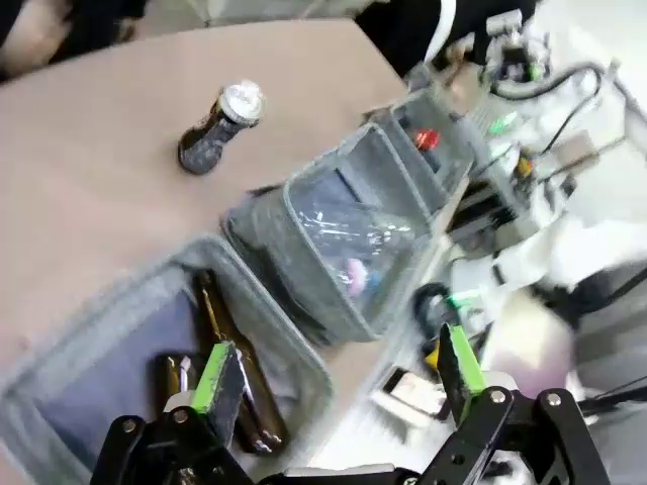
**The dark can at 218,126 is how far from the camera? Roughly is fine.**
Looking through the camera, the dark can at 218,126 is about 37 centimetres away.

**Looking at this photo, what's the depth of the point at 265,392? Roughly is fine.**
The distance between the lens and the point at 265,392 is 34 centimetres.

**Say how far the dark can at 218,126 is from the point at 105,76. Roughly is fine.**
The real-world distance between the dark can at 218,126 and the point at 105,76 is approximately 20 centimetres.

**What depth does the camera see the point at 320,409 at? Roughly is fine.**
The camera sees the point at 320,409 at a depth of 36 centimetres.

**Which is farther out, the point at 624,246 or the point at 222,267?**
Of the point at 624,246 and the point at 222,267, the one farther from the camera is the point at 624,246.

